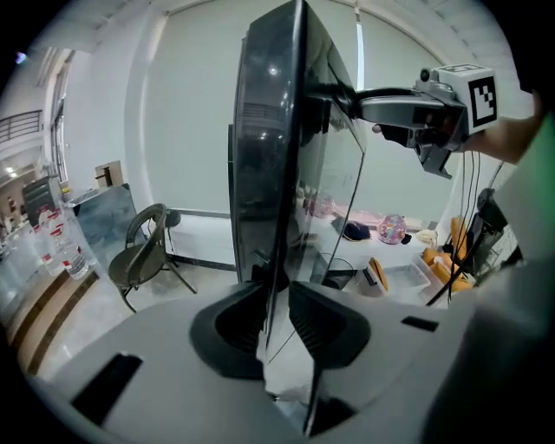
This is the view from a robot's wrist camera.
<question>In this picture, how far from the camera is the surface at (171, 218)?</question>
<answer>Estimated at 0.92 m.</answer>
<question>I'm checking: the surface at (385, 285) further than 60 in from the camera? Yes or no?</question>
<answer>No</answer>
